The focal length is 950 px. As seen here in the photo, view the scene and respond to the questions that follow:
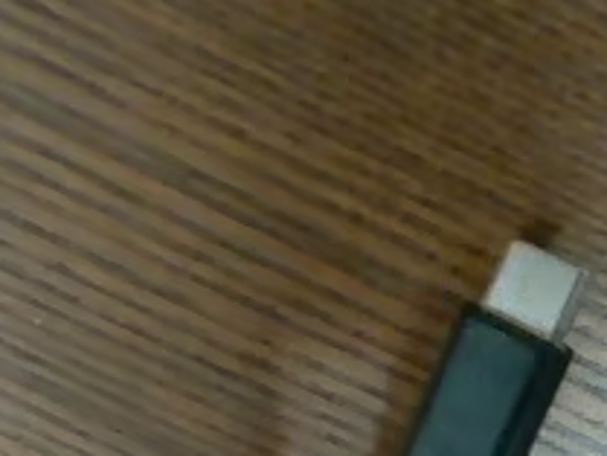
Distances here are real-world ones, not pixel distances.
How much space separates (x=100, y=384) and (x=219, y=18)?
0.038 meters

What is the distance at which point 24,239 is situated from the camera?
9.1cm

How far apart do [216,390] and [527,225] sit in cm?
3.4

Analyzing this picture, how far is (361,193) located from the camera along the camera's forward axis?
0.282ft

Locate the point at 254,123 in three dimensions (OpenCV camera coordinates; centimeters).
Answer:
(-0.4, -0.9, 8.5)

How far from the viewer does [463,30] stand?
81mm

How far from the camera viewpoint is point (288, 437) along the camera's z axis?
9.3 centimetres

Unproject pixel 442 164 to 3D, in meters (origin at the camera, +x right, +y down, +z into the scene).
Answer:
(0.013, -0.006, 0.084)

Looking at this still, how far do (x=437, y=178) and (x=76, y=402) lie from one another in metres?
0.042

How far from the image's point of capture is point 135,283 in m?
0.091

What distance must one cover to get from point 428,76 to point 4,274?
0.146ft

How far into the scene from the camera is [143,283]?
91 mm

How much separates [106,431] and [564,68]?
57mm

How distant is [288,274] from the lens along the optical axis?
0.291ft

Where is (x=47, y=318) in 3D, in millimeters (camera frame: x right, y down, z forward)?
(-25, 9, 93)

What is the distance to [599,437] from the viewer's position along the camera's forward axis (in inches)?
3.54

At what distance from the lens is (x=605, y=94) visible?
3.18 inches
